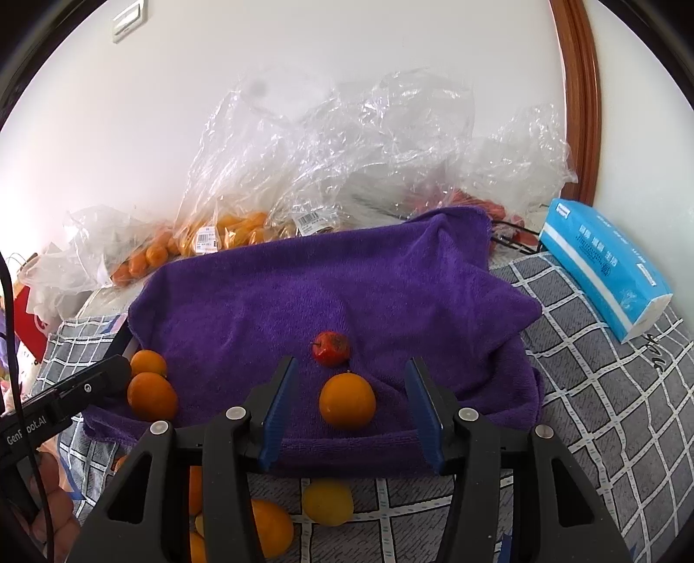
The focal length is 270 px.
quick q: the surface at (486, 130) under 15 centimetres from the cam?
nope
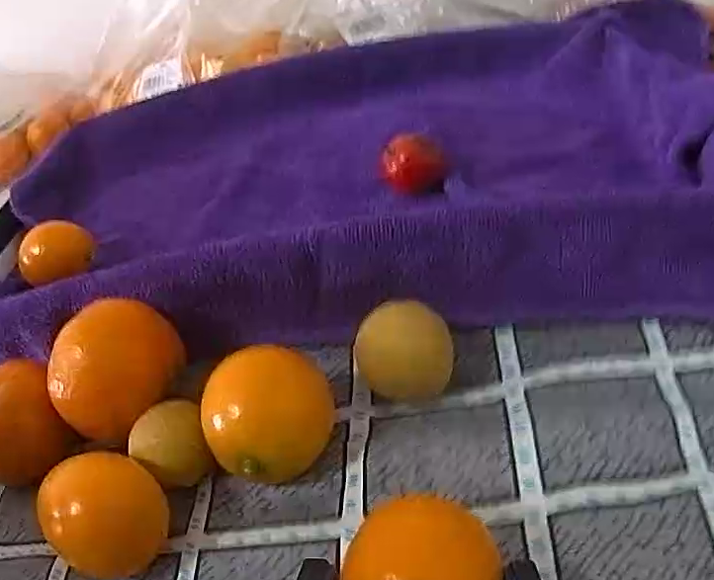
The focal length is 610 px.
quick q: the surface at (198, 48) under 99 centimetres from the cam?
yep
